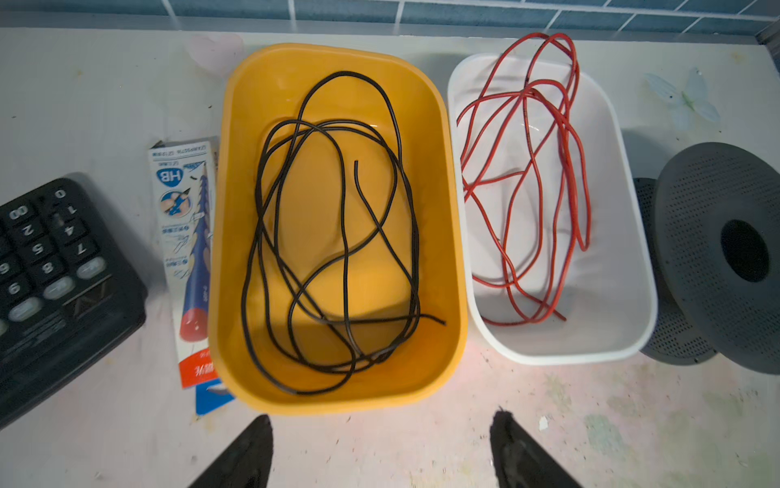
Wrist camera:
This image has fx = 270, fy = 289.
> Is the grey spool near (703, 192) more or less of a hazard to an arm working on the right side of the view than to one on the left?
more
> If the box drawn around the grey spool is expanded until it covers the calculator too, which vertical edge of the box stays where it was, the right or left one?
right
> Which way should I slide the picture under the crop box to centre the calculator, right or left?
right
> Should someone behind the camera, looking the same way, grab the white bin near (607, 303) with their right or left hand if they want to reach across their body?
left
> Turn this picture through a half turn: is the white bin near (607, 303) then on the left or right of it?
left
